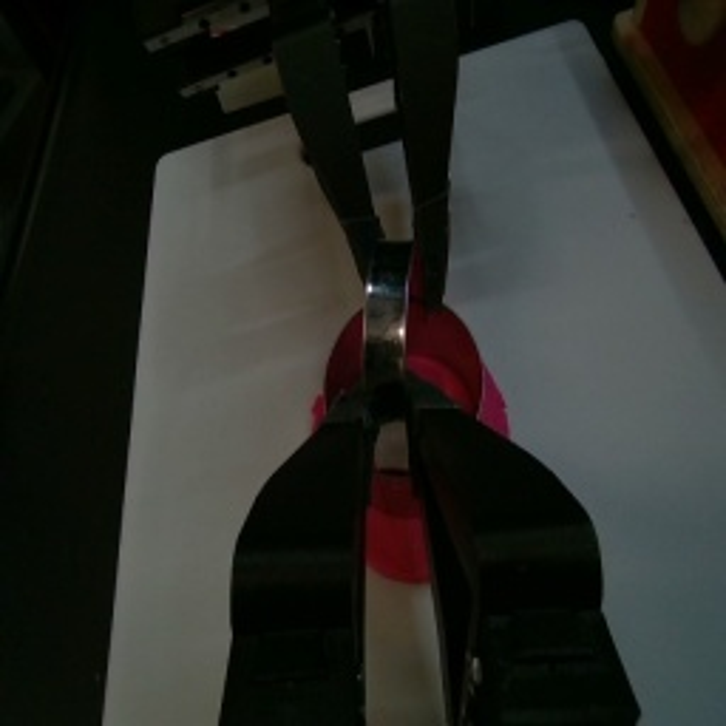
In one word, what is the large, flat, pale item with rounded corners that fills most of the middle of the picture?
Board

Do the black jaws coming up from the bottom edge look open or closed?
Nearly closed

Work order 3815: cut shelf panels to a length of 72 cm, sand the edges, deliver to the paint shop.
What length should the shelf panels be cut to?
The shelf panels should be cut to 72 cm.

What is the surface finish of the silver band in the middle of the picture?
Smooth and shiny

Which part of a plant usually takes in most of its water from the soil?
The roots take in most of a plant's water from the soil.

the depth at the point at <509, 557>?
About 7.1 centimetres.

